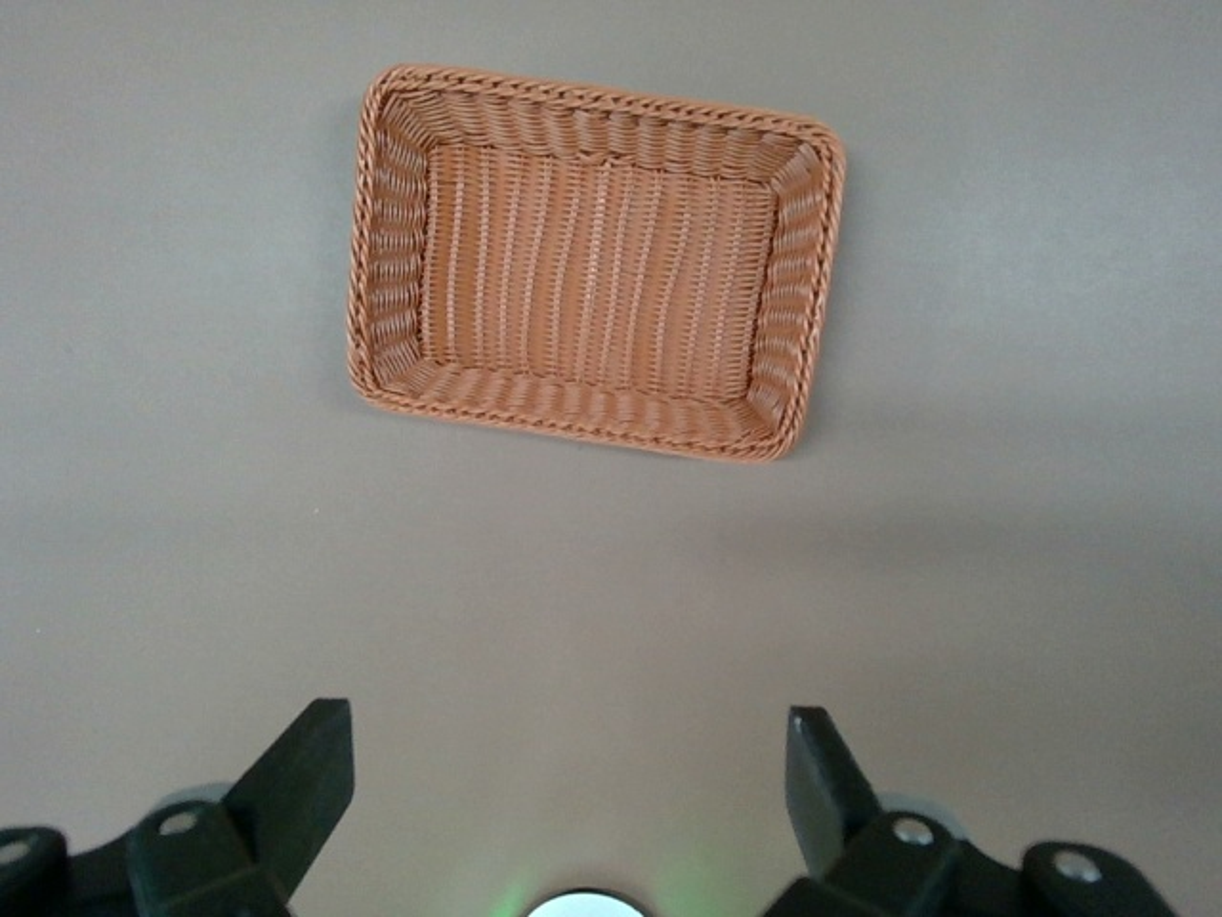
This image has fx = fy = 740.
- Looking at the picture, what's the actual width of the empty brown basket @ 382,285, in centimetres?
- 24.5 centimetres
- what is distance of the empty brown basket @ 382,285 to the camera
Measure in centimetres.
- 56.3 centimetres
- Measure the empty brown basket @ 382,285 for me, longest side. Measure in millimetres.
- 345 millimetres
